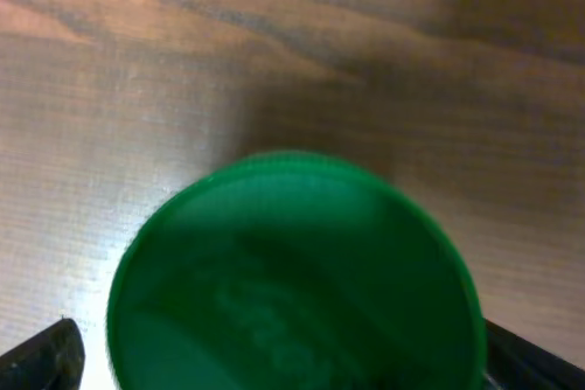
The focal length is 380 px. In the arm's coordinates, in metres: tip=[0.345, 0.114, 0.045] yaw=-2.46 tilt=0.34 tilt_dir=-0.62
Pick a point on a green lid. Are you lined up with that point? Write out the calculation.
Green lid: pixel (294, 311)
Going straight down, the gripper lands at: (250, 347)
Offset right in the picture ~ 0.010 m
Offset up in the picture ~ 0.019 m
Picture right, in the arm's axes = (cos(yaw), sin(yaw)) = (cos(-2.46), sin(-2.46)) = (-0.777, -0.630)
Picture up, in the arm's axes = (-sin(yaw), cos(yaw)) = (0.630, -0.777)
Move = offset right * picture right + offset up * picture up = 0.010 * (-0.777, -0.630) + 0.019 * (0.630, -0.777) = (0.004, -0.021) m
Goal = tip + move = (0.345, 0.114) + (0.004, -0.021) = (0.349, 0.093) m
Distance to move = sqrt(0.004**2 + (-0.021)**2) = 0.021 m
Lined up (within 0.02 m)? 0.021 >= 0.02, so no
